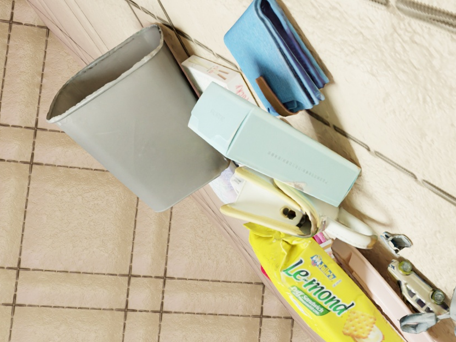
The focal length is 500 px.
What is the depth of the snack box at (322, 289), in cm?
82.2
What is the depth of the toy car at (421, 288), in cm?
61.3
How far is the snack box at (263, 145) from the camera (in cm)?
50.1
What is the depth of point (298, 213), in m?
0.576
